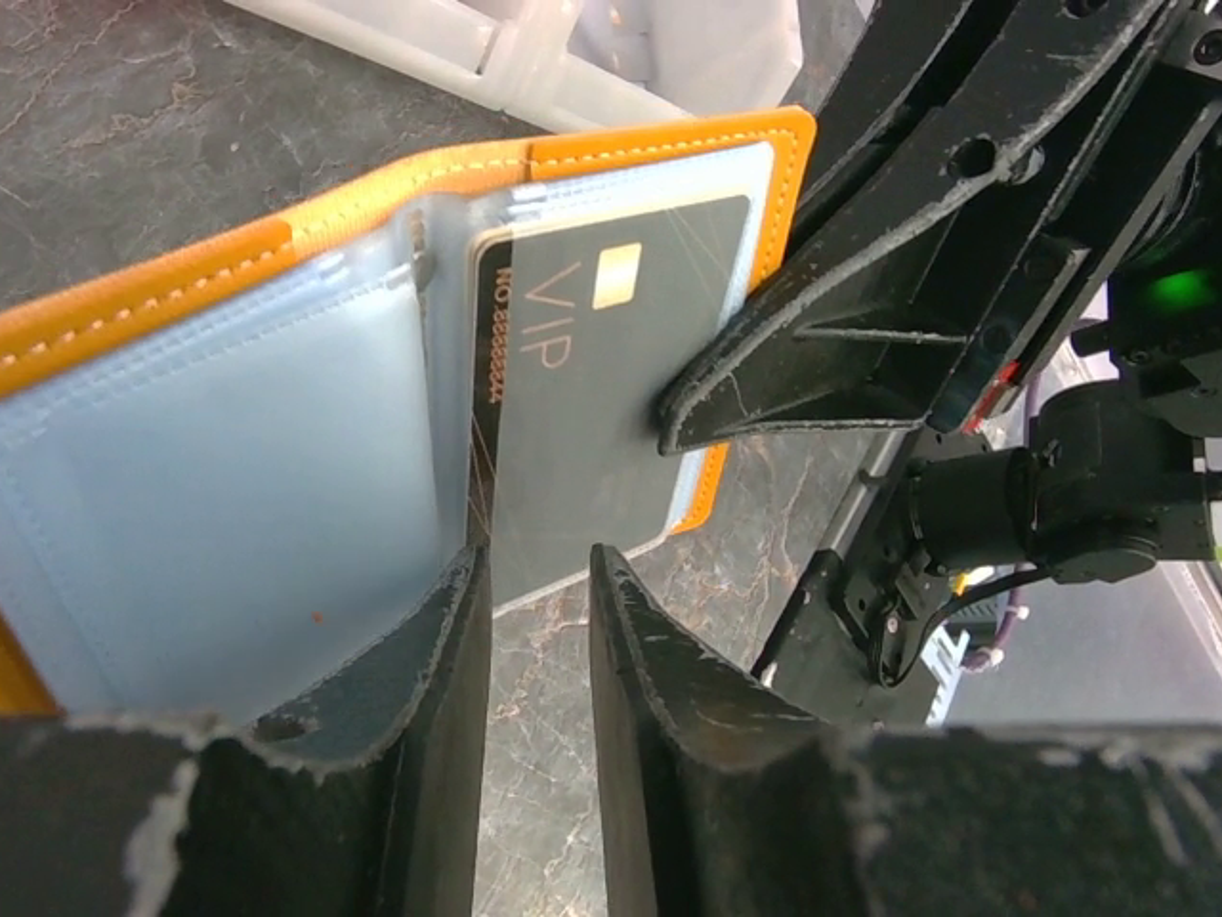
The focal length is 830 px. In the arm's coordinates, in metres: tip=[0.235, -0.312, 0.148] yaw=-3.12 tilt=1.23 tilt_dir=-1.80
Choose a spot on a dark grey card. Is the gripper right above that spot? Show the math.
Dark grey card: pixel (600, 295)
Going straight down, the gripper lands at: (293, 619)
Offset right in the picture ≈ -0.004 m
Offset up in the picture ≈ 0.042 m
Picture right, in the arm's axes = (cos(yaw), sin(yaw)) = (cos(-3.12), sin(-3.12)) = (-1.000, -0.022)
Picture up, in the arm's axes = (-sin(yaw), cos(yaw)) = (0.022, -1.000)
Move = offset right × picture right + offset up × picture up = -0.004 × (-1.000, -0.022) + 0.042 × (0.022, -1.000) = (0.005, -0.042) m
Goal = tip + move = (0.235, -0.312) + (0.005, -0.042) = (0.240, -0.354) m
Length of the move = √(0.005² + (-0.042)²) = 0.042 m
Lined up (within 0.02 m)? 0.042 ≥ 0.02, so no
